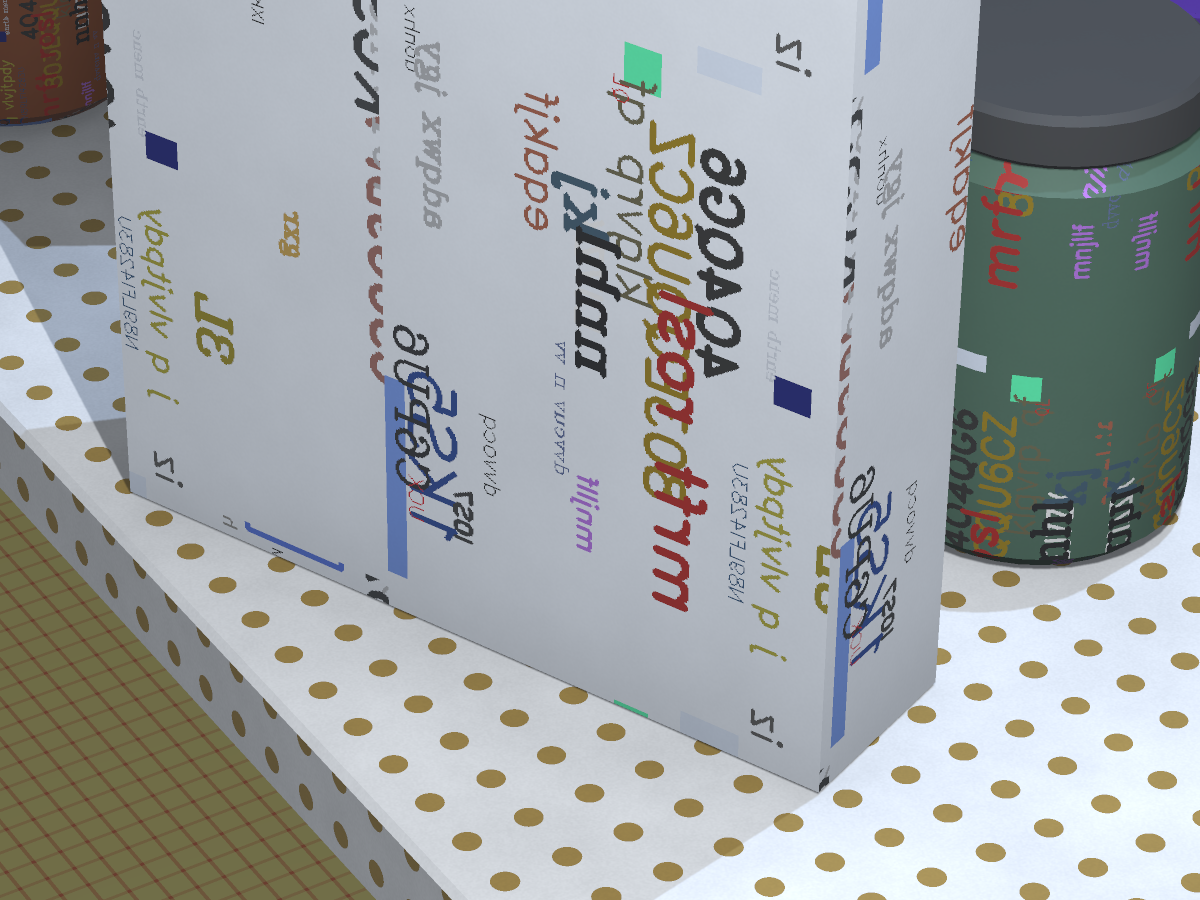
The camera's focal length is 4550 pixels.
- lens-to-spot at pixel (200,159) distance: 1.118 m
- measured depth of the jar at (1077,280): 1.117 m
- depth of the spot at pixel (130,141): 1.130 m
